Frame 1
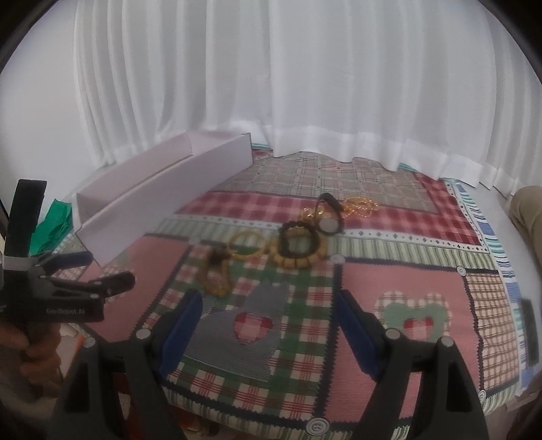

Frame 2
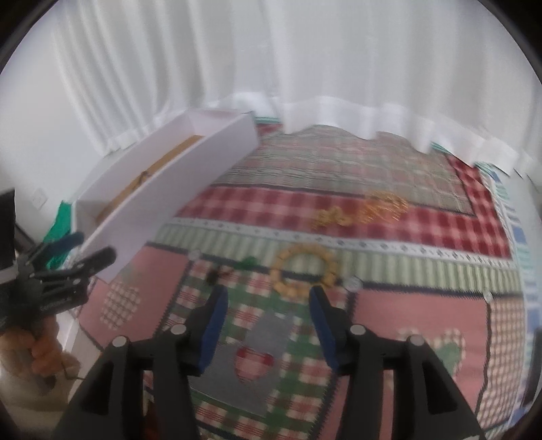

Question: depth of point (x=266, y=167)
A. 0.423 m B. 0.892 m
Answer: A

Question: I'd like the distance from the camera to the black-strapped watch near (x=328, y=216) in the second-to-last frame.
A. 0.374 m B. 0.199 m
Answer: A

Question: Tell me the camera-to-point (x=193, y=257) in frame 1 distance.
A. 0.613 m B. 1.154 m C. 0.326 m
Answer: C

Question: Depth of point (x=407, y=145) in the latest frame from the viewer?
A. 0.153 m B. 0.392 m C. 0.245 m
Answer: B

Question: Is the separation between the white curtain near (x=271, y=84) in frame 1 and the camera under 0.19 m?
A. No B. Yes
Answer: A

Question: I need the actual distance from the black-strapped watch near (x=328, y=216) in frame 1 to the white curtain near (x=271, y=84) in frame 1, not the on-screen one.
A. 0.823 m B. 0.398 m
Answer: B

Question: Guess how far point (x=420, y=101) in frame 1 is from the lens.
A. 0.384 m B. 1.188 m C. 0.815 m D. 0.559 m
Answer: A

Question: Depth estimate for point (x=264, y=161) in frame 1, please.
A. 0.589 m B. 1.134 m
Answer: A

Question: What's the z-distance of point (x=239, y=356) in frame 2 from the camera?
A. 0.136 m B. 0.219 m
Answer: B

